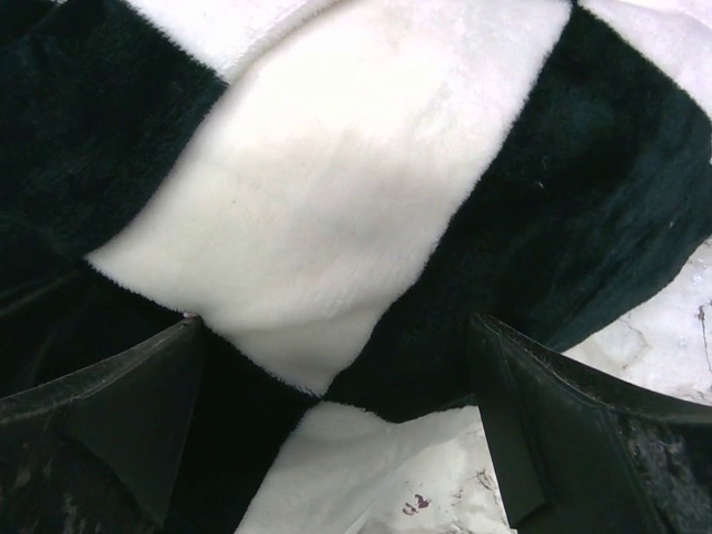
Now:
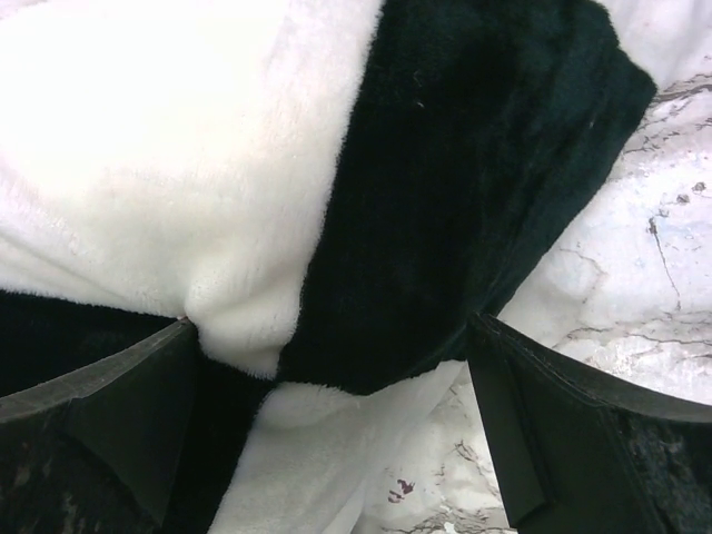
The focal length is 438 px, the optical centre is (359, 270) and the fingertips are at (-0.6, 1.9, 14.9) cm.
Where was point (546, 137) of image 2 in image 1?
[633, 229]
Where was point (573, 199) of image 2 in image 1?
[640, 290]
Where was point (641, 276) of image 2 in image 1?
[682, 355]
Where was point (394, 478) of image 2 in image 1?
[412, 492]
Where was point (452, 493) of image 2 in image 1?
[465, 515]
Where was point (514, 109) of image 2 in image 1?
[618, 202]
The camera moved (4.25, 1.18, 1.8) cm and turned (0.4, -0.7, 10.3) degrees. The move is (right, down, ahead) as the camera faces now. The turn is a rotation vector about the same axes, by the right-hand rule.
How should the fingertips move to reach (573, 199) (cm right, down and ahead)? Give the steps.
Same point in image 1: (640, 290)
Lens distortion: small
Without the rotation = (640, 290) rotated by (-0.4, 0.7, -10.3) degrees = (647, 242)
Parallax in x = 647 − 573 = 74 px
Pixels from centre = 647 − 359 = 288 px
Depth = (focal length × move right − pixels from centre × move ahead) ÷ parallax = (438 × 4.25 − 288 × 1.8) ÷ 74 = (1861.5 − 518.4) ÷ 74 = 1343.1 ÷ 74 = 18.1 cm
Right of the camera = (x − centre x) × depth ÷ focal length = (573 − 359) × 18.1 ÷ 438 = 8.8 cm
Down from the camera = (y − centre y) × depth ÷ focal length = (199 − 270) × 18.1 ÷ 438 = -2.9 cm
From the fingertips = (right, down, depth) − fingertips = (8.8, -2.9, 18.1) − (-0.6, 1.9, 14.9) = (9.4, -4.8, 3.2) cm
Between the fingers? no
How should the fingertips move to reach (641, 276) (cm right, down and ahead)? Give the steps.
Same point in image 1: (682, 355)
Lens distortion: small
Without the rotation = (682, 355) rotated by (-0.4, 0.7, -10.3) degrees = (701, 299)
Parallax in x = 701 − 641 = 60 px
Pixels from centre = 701 − 359 = 342 px
Depth = (focal length × move right − pixels from centre × move ahead) ÷ parallax = (438 × 4.25 − 342 × 1.8) ÷ 60 = (1861.5 − 615.6) ÷ 60 = 1245.9 ÷ 60 = 20.8 cm
Right of the camera ≈ 13.6 cm
Down from the camera ≈ 0.3 cm
From the fingertips = (right, down, depth) − fingertips = (13.6, 0.3, 20.8) − (-0.6, 1.9, 14.9) = (14.2, -1.6, 5.9) cm
Between the fingers? no
